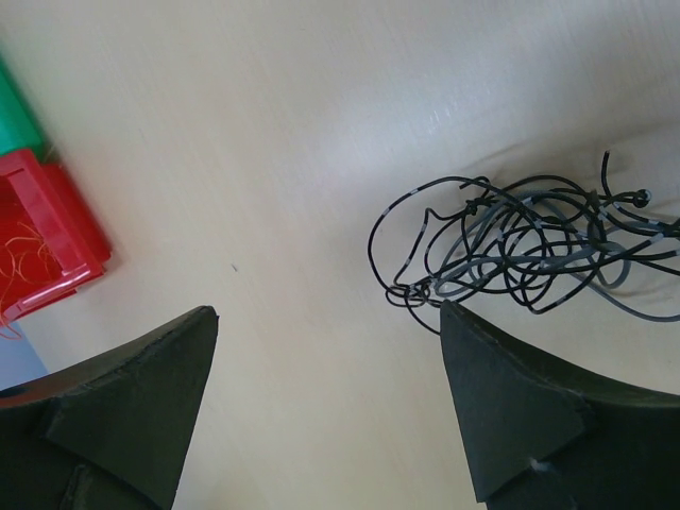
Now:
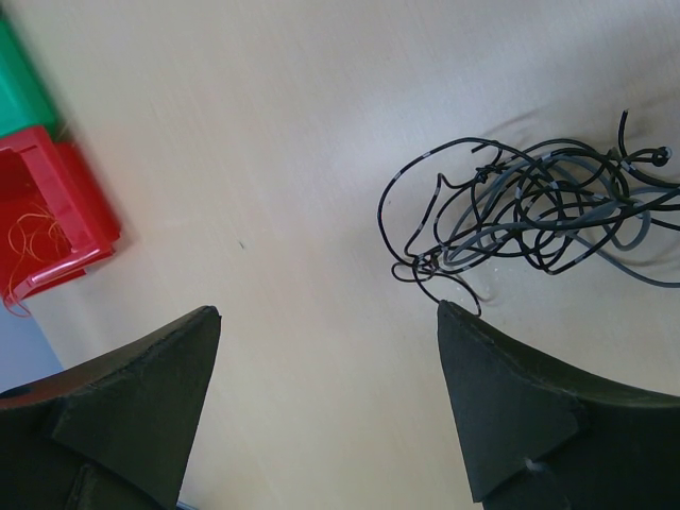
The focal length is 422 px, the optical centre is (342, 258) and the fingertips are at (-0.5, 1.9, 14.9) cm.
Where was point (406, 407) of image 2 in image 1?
[401, 425]
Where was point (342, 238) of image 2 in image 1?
[334, 266]
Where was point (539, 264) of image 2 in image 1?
[523, 300]
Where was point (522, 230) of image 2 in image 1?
[509, 266]
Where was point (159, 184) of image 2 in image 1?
[149, 205]
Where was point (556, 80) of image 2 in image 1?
[536, 113]
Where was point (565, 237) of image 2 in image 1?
[550, 275]
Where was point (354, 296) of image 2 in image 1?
[347, 320]
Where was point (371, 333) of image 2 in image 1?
[365, 354]
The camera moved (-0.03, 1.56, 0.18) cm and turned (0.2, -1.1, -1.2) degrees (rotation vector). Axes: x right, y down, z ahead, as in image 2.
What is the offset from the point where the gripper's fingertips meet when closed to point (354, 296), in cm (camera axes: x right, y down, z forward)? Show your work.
Match in image 1: (347, 320)
Lens distortion: small
With the camera's turn undone = (347, 320) rotated by (-0.2, 1.1, 1.2) degrees = (354, 322)
Parallax in y = 322 - 296 = 26 px
Pixels from centre = 322 - 258 = 64 px
Depth = (focal length × move down - pixels from centre × move ahead) / parallax = (422 × 1.56 - 64 × 0.18) / 26 = (658.32 - 11.52) / 26 = 646.8 / 26 = 24.9 cm
Right of the camera = (x - centre x) × depth / focal length = (354 - 342) × 24.9 / 422 = 0.7 cm
Down from the camera = (y - centre y) × depth / focal length = (296 - 258) × 24.9 / 422 = 2.2 cm
From the fingertips = (right, down, depth) - fingertips = (0.7, 2.2, 24.9) - (-0.5, 1.9, 14.9) = (1.2, 0.3, 10.0) cm
Is that point where the fingertips would close? no
